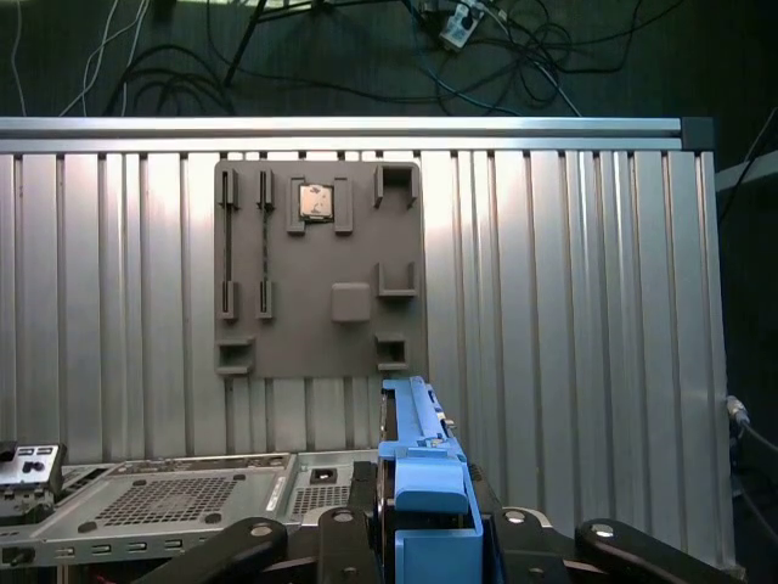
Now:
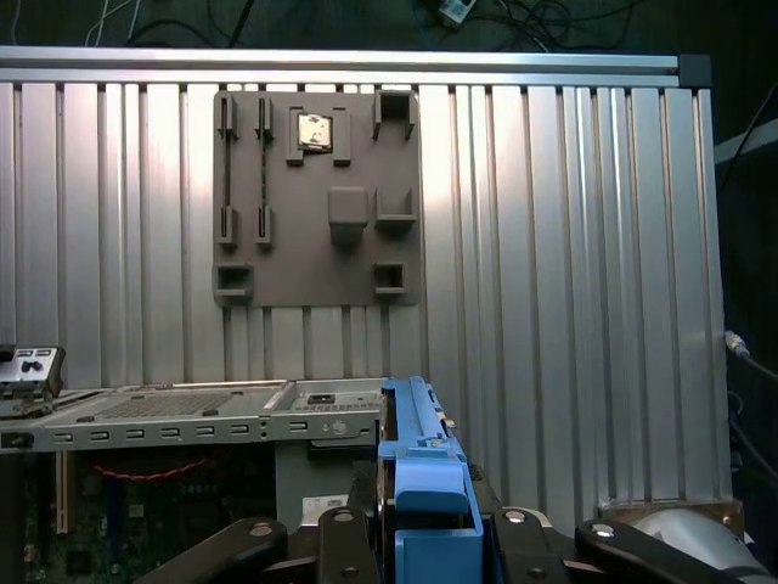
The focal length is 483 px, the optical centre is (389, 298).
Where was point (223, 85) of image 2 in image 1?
[223, 154]
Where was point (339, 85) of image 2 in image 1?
[341, 152]
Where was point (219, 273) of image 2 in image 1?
[220, 350]
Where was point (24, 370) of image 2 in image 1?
[25, 471]
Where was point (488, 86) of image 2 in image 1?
[490, 151]
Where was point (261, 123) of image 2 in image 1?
[263, 197]
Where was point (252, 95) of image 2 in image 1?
[253, 166]
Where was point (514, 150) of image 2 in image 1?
[517, 215]
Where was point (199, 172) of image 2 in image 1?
[200, 238]
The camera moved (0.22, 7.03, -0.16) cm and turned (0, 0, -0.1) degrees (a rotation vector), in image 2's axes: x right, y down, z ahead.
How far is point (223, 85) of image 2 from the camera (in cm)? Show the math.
In image 1: (223, 154)
Lens distortion: small
With the camera's turn undone = (223, 154) rotated by (0, 0, 0.1) degrees = (223, 154)
Shift in y = 154 - 85 = 69 px
Pixels from centre = 154 - 298 = -144 px
Depth = (focal length * move down - pixels from centre * move ahead) / shift = (483 * 7.03 - (-144) * (-0.16)) / 69 = (3395.49 - 23.04) / 69 = 3372.45 / 69 = 48.9 cm
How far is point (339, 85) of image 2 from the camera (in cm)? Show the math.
In image 1: (341, 152)
Lens distortion: small
With the camera's turn undone = (341, 152) rotated by (0, 0, 0.1) degrees = (341, 152)
Shift in y = 152 - 85 = 67 px
Pixels from centre = 152 - 298 = -146 px
Depth = (focal length * move down - pixels from centre * move ahead) / shift = (483 * 7.03 - (-146) * (-0.16)) / 67 = (3395.49 - 23.36) / 67 = 3372.13 / 67 = 50.3 cm
